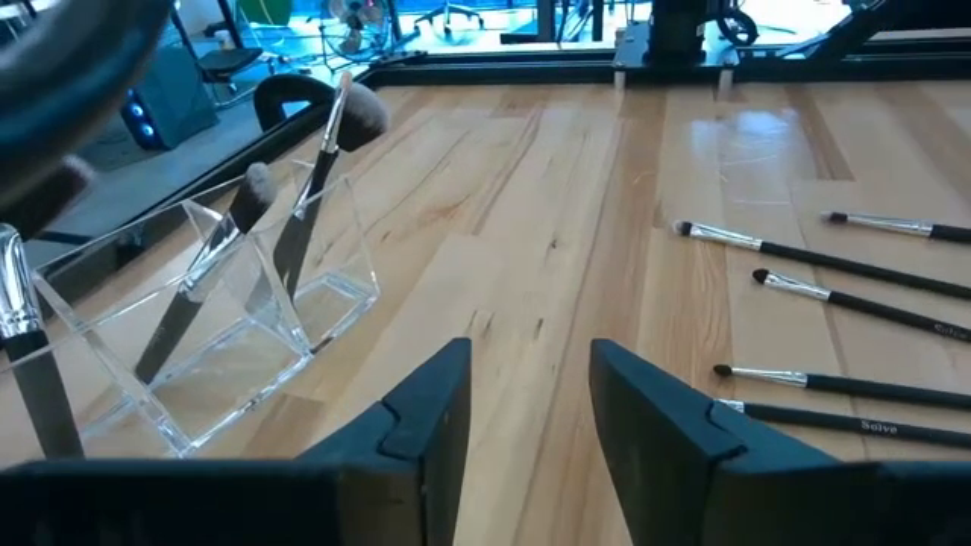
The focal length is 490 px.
**Question:** If a printed copy of the photo were rotated by 180 degrees once, where would the handle at column 807, row 257 be, right or left?
**Answer:** Left.

**Question:** If the gripper swept sideways toward the handle at column 807, row 257, which of its sides, left or right, would the gripper reach first, as seen from the camera?
**Answer:** Left.

